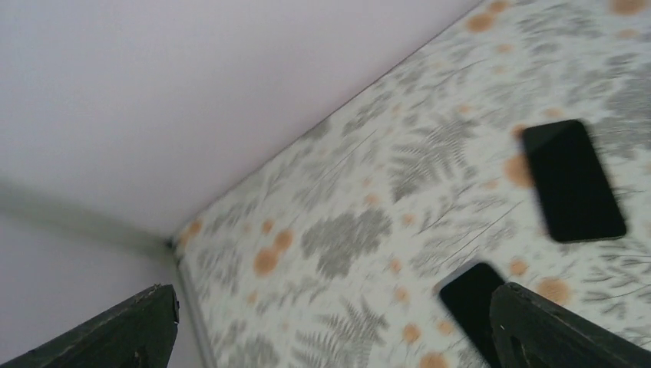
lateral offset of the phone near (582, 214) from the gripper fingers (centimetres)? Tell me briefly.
About 27.3 centimeters to the right.
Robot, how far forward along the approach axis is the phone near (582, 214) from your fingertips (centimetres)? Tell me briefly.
Still 24.2 centimeters.
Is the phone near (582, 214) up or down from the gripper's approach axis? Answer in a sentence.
It's down.
